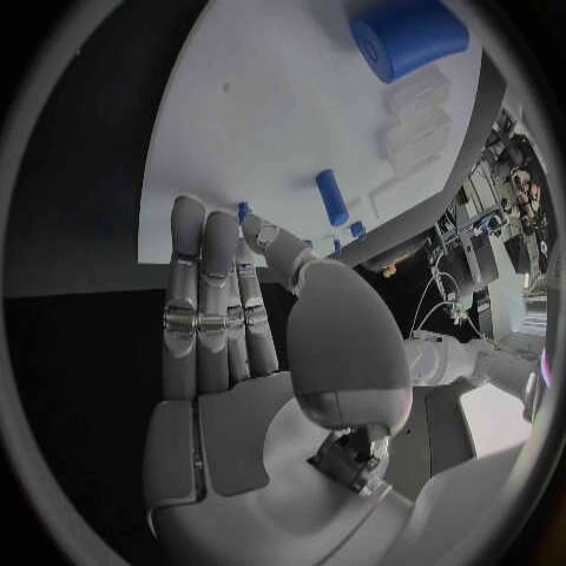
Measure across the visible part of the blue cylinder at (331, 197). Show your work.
Real span: about 4.3 cm
Edges: (323, 171), (341, 224)
Apparent span = sqrt((341 - 323)^2 + (224 - 171)^2) = 56 px
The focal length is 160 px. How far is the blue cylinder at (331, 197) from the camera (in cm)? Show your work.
Distance from the camera = focal length * real span / apparent span = 160 * 4.3 / 56 = 12.3 cm
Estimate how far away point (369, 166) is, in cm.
13.6
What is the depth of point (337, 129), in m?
0.093
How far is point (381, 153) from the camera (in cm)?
12.0
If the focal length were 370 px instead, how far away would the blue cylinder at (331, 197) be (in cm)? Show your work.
Distance from the camera = focal length * real span / apparent span = 370 * 4.3 / 56 = 28.4 cm
